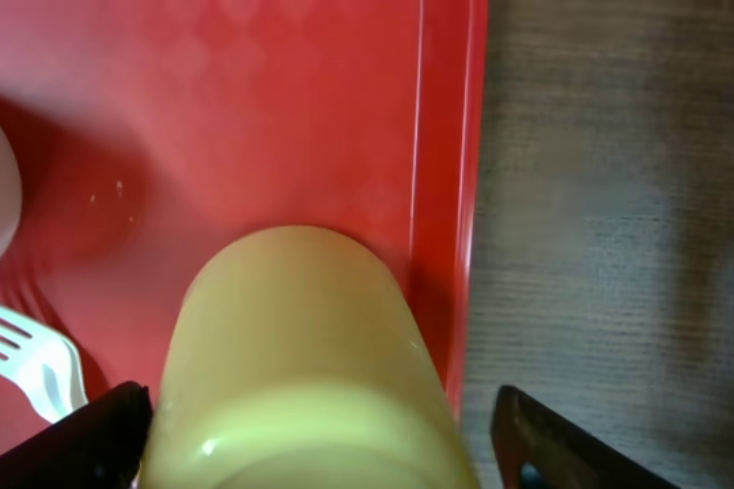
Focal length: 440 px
fingers -> the red tray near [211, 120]: lateral, vertical, depth?

Left 3.5 cm, up 4.8 cm, forward 7.6 cm

Which way is the yellow cup from the fingertips, left or right, and how far?

Left 0.2 cm

How far does the yellow cup lie from the point of view of this shot?

About 7.0 cm

